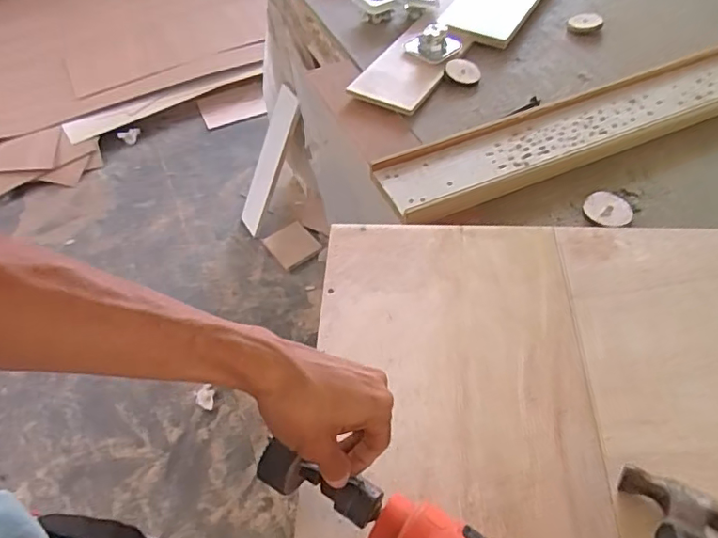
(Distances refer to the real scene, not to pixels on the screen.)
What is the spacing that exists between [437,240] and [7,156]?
1.904 metres

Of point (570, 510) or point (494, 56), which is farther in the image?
point (494, 56)

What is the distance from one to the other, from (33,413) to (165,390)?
352mm

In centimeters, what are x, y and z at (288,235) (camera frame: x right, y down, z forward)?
(-21.9, -10.3, 173.2)

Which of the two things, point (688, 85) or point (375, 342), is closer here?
point (375, 342)

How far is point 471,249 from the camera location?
0.648 m

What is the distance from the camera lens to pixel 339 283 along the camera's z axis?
630 mm

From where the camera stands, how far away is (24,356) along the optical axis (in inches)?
13.27

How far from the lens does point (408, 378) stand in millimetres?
554

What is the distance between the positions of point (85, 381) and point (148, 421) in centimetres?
24.9

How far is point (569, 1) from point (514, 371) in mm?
786

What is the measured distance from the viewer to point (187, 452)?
53.62 inches

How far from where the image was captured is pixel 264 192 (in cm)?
174.0

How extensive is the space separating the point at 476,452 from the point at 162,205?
1.628m

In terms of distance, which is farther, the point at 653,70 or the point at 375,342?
the point at 653,70

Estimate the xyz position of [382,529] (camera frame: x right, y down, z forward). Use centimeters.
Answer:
(1.7, 19.5, 42.2)

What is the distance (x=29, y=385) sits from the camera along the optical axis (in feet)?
4.981

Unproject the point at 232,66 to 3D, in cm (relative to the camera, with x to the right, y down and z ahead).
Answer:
(-48.3, -77.3, 214.3)

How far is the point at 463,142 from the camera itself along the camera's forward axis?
782 millimetres

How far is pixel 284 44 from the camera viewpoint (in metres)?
1.420

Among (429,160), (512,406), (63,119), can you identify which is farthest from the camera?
(63,119)

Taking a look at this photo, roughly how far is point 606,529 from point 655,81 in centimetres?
65.5

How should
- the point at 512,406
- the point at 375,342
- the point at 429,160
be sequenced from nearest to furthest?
1. the point at 512,406
2. the point at 375,342
3. the point at 429,160
